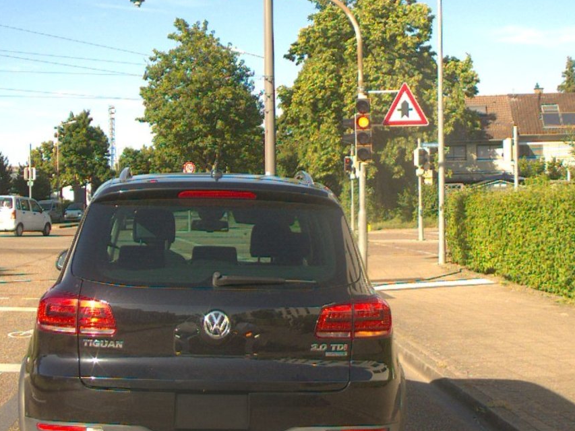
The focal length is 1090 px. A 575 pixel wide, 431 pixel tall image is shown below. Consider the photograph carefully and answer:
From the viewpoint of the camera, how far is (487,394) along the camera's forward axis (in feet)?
27.8

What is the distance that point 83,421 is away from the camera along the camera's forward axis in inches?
183

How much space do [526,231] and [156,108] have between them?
53.2 meters

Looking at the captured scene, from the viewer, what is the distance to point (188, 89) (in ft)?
216

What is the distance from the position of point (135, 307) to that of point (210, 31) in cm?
6505

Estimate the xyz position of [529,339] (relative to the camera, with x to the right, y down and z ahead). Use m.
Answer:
(2.50, 1.23, 11.43)

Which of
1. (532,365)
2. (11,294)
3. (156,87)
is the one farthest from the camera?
(156,87)

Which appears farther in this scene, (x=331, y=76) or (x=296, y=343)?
(x=331, y=76)

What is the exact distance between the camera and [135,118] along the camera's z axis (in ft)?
227

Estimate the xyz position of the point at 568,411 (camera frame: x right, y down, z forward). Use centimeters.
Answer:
(195, 130, 769)

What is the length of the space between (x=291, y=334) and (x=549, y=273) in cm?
1293

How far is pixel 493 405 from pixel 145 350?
4.03m

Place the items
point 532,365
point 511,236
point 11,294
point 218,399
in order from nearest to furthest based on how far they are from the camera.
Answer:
point 218,399, point 532,365, point 11,294, point 511,236

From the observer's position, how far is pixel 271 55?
170 ft

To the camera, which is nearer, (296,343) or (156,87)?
(296,343)

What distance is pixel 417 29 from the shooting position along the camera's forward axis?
50.9 meters

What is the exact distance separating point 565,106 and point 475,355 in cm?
6808

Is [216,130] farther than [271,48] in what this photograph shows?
Yes

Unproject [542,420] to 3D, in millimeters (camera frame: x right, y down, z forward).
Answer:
(1707, 1309, 7412)

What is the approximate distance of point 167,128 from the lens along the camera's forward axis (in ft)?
222

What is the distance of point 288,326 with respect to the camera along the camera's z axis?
4.68 metres

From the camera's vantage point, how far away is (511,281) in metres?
18.7

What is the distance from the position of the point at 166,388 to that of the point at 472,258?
17.8 m
